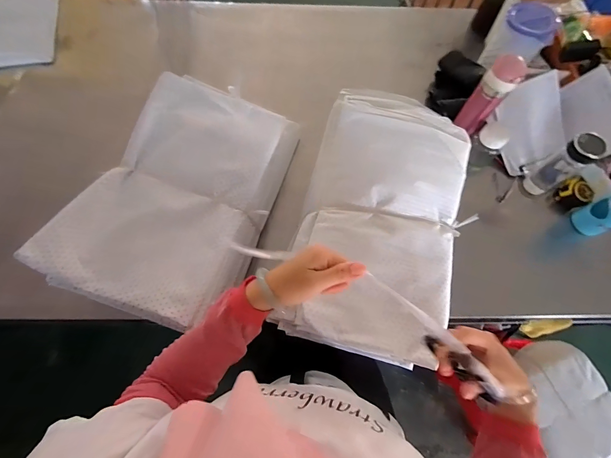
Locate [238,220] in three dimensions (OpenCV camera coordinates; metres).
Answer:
(-0.129, -0.017, 0.594)

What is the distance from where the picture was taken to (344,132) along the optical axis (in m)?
0.618

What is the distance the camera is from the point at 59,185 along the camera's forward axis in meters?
1.147

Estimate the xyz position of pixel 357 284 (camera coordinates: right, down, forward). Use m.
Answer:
(0.091, 0.096, 0.533)

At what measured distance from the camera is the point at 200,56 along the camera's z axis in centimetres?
121.0

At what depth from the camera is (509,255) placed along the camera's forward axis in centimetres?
94.2

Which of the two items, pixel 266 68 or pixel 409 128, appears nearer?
pixel 409 128

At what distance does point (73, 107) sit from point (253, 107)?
0.862 metres

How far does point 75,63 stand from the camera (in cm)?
106.4

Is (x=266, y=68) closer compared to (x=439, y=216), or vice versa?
(x=439, y=216)

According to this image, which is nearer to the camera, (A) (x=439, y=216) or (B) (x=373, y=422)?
(B) (x=373, y=422)

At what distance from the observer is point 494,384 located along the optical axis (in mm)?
353

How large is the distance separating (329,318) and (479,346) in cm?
22.2

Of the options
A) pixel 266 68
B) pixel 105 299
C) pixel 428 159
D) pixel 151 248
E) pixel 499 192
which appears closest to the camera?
pixel 105 299

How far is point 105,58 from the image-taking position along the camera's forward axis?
1131 millimetres

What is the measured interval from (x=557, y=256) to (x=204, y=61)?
52.91 inches

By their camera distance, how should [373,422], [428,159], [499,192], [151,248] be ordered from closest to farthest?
1. [373,422]
2. [151,248]
3. [428,159]
4. [499,192]

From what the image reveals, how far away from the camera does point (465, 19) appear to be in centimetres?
100.0

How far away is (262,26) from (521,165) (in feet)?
2.650

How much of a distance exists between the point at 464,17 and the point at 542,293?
89.9 centimetres

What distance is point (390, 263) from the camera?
0.546 metres

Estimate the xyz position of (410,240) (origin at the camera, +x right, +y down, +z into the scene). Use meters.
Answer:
(0.192, 0.020, 0.558)

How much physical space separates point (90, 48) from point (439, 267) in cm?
133.4
